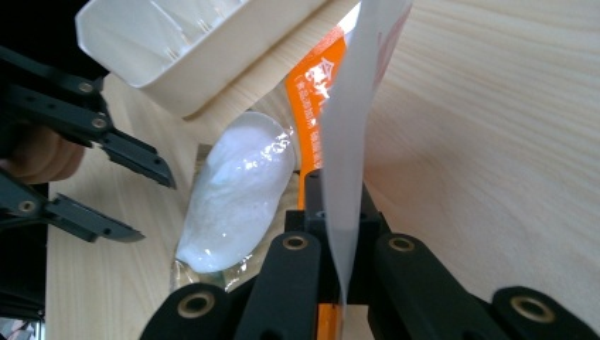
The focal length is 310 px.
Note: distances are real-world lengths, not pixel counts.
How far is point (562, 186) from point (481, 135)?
1.58 inches

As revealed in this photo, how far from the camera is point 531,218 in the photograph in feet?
0.410

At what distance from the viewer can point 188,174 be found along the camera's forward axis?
24.1cm

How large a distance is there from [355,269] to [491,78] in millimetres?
148

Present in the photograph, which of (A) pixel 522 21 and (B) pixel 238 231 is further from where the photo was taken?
(A) pixel 522 21

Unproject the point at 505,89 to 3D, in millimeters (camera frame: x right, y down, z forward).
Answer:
(108, -42, 160)

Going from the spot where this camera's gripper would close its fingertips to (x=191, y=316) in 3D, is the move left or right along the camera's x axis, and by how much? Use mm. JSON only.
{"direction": "left", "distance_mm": 27}

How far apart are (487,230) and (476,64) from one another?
3.98 inches

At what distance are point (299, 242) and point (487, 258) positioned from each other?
95mm

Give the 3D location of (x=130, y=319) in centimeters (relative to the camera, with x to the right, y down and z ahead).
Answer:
(-10.4, 9.3, 18.9)

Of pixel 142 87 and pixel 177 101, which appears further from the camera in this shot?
pixel 177 101

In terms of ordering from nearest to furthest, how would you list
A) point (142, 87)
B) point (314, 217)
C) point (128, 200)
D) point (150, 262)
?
point (314, 217) < point (150, 262) < point (142, 87) < point (128, 200)

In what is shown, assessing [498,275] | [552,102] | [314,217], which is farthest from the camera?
[552,102]

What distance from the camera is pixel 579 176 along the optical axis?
0.125m

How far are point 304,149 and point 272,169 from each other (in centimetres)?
2.6

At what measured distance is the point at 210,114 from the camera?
0.275 metres

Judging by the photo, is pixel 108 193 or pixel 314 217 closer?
pixel 314 217

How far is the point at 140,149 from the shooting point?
162mm

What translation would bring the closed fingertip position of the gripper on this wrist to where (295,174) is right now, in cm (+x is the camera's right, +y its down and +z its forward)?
(-1.1, -0.4, 3.3)

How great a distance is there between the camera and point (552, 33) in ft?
0.544

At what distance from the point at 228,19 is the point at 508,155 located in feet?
0.692

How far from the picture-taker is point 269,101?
0.560 feet

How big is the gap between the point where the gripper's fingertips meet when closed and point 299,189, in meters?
0.022

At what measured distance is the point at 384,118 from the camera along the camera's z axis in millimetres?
186

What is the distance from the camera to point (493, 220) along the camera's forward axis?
0.428 feet

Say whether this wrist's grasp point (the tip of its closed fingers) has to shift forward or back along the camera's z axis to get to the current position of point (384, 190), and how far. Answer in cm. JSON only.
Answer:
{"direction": "forward", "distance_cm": 4.8}

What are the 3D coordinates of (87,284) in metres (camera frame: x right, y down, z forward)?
(-0.158, 0.085, 0.226)
